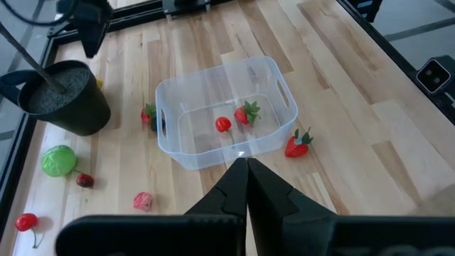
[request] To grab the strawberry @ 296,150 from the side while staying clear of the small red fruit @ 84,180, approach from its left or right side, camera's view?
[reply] right
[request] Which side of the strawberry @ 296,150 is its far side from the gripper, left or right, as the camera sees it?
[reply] right
